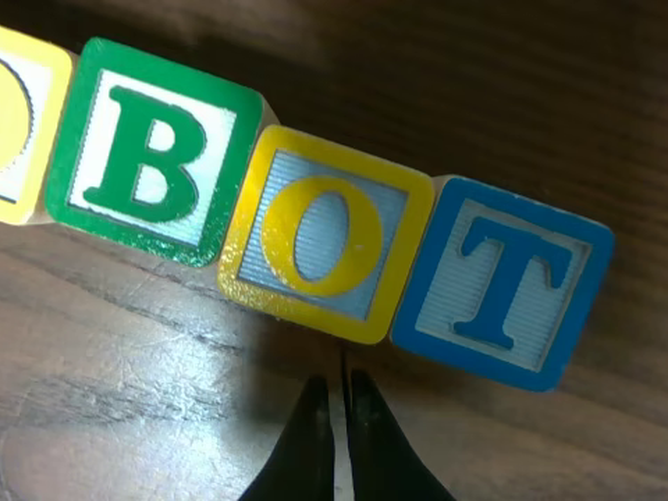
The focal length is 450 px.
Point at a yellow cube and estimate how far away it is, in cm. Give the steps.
Location: (336, 206)
Edges: (237, 206), (411, 264)
Apparent size = sqrt((411 - 237)**2 + (264 - 206)**2) = 183 px
Physical size ~ 3.0 cm
Depth = focal length * physical size / apparent size = 450 * 3.0 / 183 = 7.4 cm
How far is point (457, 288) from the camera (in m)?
0.07
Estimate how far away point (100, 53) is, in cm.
7.0
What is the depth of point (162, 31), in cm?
9.9
